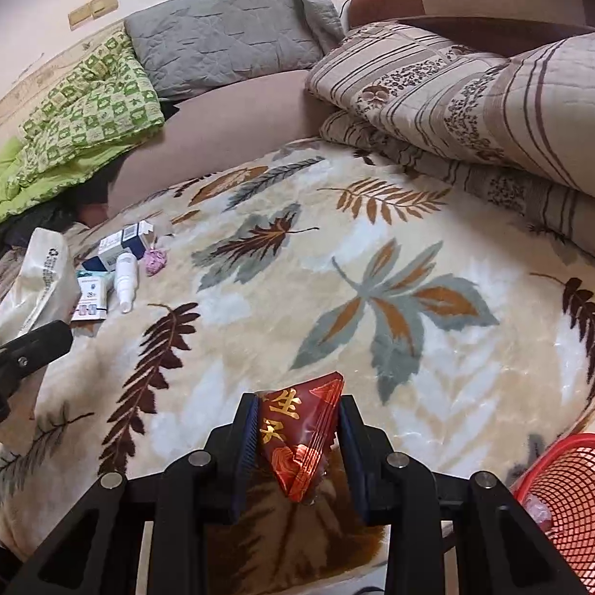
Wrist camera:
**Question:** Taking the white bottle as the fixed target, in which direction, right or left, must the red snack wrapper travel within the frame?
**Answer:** left

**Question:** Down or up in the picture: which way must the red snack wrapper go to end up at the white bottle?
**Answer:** up

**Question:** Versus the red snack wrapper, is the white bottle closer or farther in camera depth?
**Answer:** farther

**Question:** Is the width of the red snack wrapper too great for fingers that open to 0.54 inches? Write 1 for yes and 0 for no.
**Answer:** 1

